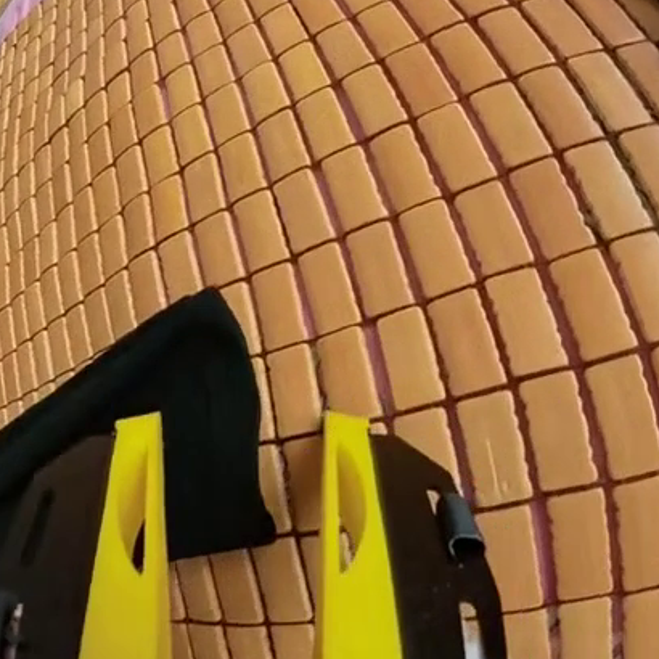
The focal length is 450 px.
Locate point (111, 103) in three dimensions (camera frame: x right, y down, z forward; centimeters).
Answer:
(-13.5, -15.7, 26.2)

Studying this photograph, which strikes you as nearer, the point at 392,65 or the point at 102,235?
the point at 392,65

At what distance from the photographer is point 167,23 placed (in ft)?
0.84

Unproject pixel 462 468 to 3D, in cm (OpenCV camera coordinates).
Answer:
(4.6, 4.5, 14.6)

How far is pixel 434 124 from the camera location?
175 mm

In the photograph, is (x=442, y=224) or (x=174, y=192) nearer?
(x=442, y=224)

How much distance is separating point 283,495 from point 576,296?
12.9 centimetres

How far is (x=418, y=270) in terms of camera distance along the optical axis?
0.17m

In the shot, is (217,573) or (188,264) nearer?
(217,573)

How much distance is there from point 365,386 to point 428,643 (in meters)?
0.11

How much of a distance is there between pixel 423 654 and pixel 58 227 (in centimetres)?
31.2

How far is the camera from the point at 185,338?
20.0cm

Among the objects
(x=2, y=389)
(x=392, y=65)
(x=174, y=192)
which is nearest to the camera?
(x=392, y=65)

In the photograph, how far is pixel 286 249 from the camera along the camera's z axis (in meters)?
0.19

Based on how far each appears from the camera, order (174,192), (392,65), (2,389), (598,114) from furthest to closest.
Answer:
(2,389) → (174,192) → (392,65) → (598,114)

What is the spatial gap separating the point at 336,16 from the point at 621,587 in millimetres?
266

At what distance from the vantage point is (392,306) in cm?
16.9

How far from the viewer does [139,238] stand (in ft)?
0.75

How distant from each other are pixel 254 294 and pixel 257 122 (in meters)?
0.09

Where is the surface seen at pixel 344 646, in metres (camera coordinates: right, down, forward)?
(0.004, 0.047, 0.058)

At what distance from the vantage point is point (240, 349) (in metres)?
0.19

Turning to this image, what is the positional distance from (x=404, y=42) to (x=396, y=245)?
99mm

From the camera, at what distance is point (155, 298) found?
0.22 meters
